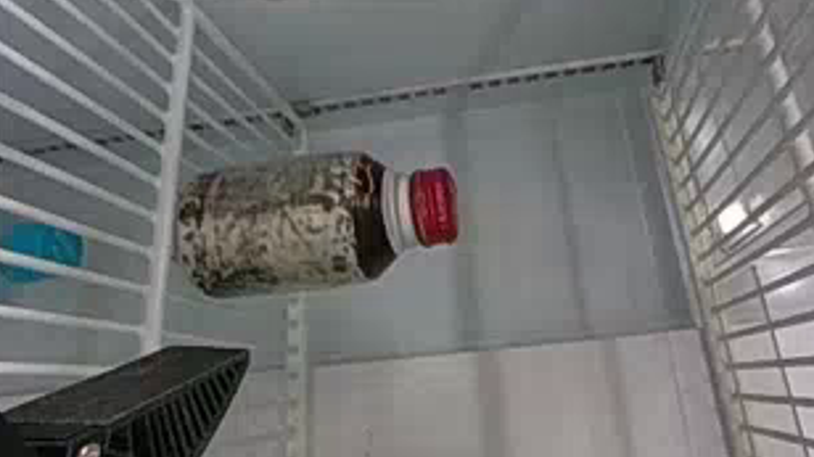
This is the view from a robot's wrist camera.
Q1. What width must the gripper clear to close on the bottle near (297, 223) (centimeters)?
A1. 6.1 cm

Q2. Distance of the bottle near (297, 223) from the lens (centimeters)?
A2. 25.7 cm

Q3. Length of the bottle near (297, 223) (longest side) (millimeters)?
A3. 129 mm

